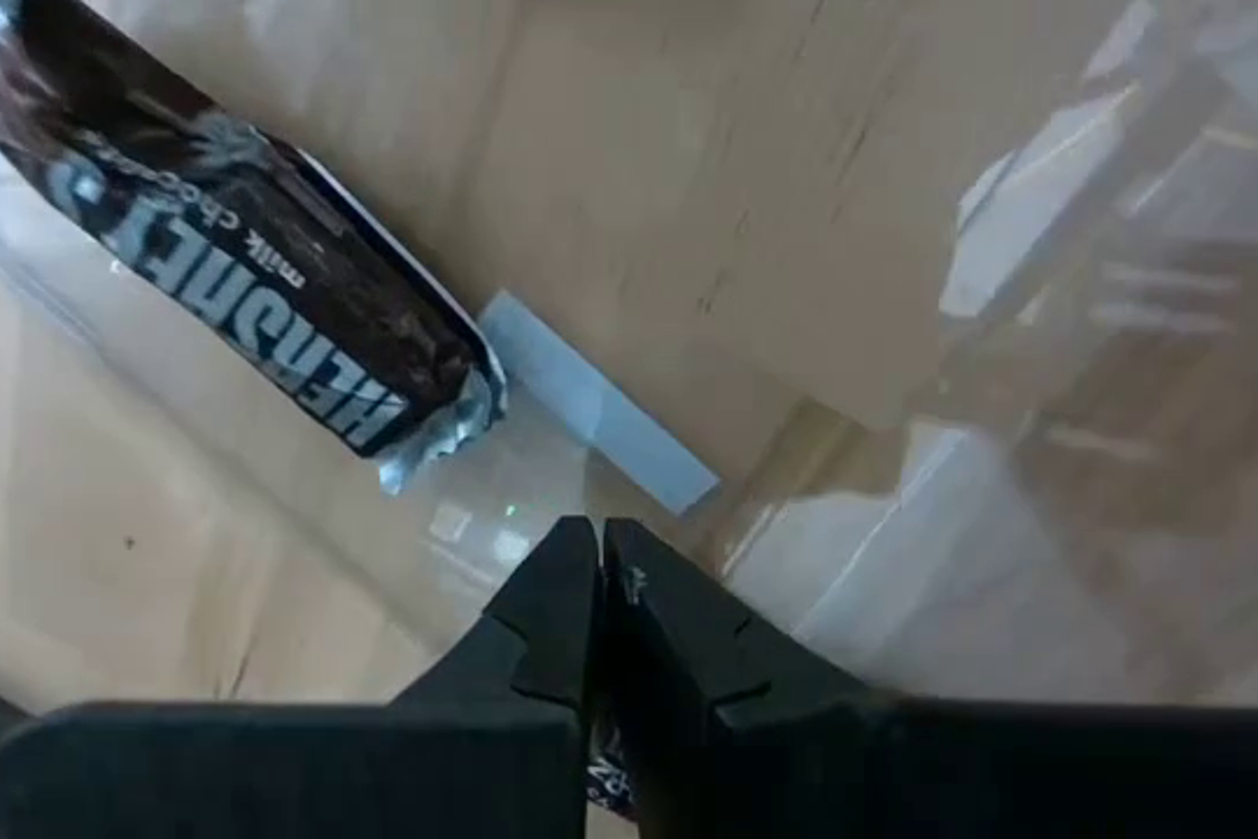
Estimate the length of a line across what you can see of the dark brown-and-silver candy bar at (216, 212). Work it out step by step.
True size ≈ 2.5 cm
Opposite edges: (156, 288), (275, 139)
Size in the image = √((275 - 156)² + (288 - 139)²) = 191 px
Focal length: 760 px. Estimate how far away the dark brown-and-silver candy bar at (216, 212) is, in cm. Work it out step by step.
Distance = focal length · true size / size in the image = 760 · 2.5 / 191 = 9.9 cm
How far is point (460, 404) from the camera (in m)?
0.103
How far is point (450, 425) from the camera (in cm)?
10.4
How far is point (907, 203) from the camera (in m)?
0.087
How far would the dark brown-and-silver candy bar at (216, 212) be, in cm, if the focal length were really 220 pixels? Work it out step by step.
Distance = focal length · true size / size in the image = 220 · 2.5 / 191 = 2.9 cm
